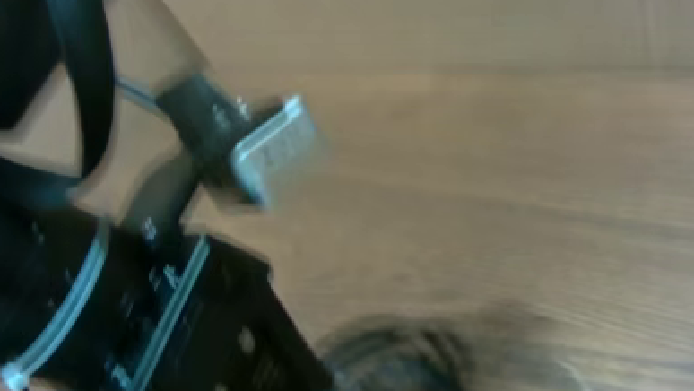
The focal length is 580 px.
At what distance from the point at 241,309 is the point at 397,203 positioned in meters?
0.347

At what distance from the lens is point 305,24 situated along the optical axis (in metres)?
0.726

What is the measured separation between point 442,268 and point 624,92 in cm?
22.5

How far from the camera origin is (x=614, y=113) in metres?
0.484

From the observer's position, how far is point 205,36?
2.877ft

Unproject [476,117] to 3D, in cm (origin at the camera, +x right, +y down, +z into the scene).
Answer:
(12.7, -7.6, 56.7)

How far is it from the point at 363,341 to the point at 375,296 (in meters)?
0.042

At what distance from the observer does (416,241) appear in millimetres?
495

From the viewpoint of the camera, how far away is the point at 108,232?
7.36 inches

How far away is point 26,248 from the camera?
0.167 meters

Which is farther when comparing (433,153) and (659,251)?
(433,153)

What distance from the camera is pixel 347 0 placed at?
0.650m

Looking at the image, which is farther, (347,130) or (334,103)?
(334,103)

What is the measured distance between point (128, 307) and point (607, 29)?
0.462 m

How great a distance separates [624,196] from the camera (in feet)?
1.394

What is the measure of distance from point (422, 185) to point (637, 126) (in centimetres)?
19.0

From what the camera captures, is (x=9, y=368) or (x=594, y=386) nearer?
(x=9, y=368)

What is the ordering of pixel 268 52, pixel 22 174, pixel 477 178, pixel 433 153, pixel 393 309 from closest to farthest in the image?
pixel 22 174, pixel 393 309, pixel 477 178, pixel 433 153, pixel 268 52

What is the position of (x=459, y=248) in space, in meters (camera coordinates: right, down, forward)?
(0.093, 0.043, 0.469)

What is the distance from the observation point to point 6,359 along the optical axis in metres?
0.172

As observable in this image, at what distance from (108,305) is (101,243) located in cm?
1.9

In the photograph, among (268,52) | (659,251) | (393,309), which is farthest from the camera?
(268,52)

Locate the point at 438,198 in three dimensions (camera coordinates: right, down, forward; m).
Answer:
(0.083, 0.003, 0.518)
